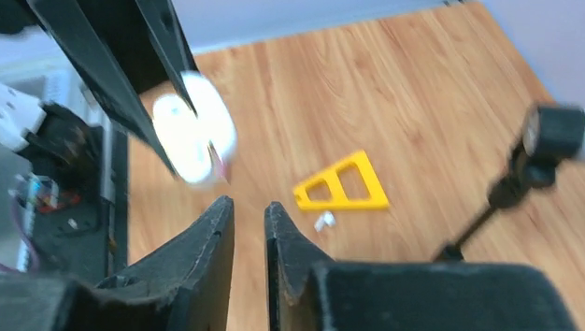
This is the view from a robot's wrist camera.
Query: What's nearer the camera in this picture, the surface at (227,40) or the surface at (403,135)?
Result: The surface at (403,135).
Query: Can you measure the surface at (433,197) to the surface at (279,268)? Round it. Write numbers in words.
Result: Fifty-six centimetres.
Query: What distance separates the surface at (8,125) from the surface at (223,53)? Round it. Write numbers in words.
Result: Forty centimetres.
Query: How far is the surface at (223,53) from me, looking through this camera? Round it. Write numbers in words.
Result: Seventy-six centimetres.
